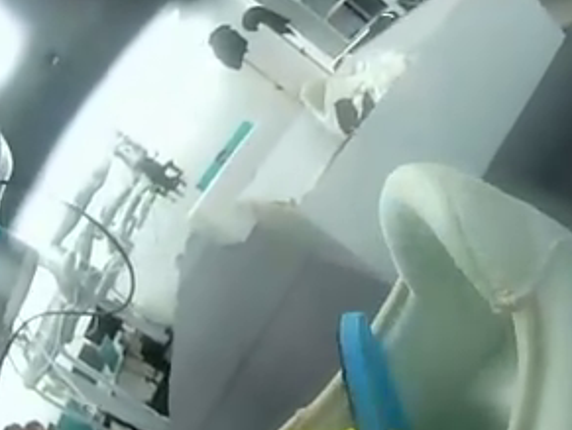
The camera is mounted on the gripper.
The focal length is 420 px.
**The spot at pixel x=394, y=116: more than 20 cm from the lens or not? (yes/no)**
Yes

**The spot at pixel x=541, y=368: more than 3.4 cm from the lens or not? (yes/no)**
Yes

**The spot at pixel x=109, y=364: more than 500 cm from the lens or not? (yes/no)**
No

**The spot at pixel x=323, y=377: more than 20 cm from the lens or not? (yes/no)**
Yes

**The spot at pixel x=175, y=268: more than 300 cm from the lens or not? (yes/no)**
Yes

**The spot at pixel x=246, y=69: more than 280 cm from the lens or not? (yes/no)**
Yes

